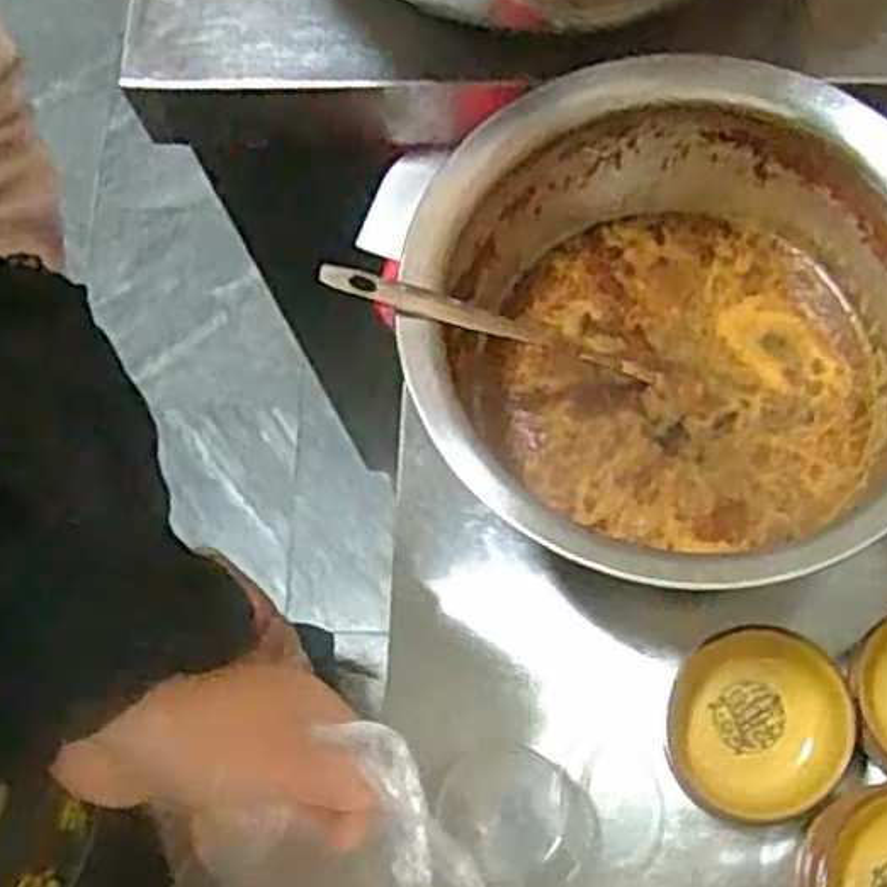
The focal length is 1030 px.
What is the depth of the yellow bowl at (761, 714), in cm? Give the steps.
Endpoints: (761, 626), (761, 827)
Real size ≈ 11.0 cm
Apparent size = 827 - 626 = 201 px
Depth = focal length * real size / apparent size = 1030 * 11.0 / 201 = 56.4 cm
